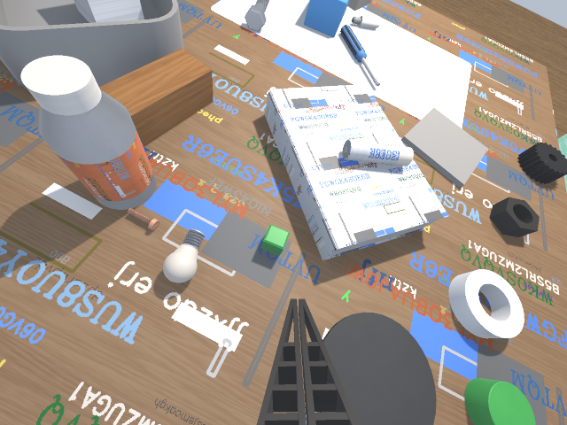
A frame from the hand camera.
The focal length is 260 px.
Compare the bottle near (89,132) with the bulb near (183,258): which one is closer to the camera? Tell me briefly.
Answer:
The bottle, it seems.
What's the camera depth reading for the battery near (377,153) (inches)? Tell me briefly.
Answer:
About 9.3 inches from the camera.
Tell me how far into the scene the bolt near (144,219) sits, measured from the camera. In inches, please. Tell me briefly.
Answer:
8.2 inches or so.
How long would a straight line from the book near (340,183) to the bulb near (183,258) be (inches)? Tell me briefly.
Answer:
About 5.7 inches.
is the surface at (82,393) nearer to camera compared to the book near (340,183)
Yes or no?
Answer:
yes
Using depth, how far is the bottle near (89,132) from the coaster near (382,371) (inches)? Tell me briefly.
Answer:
Straight line: 10.1 inches.
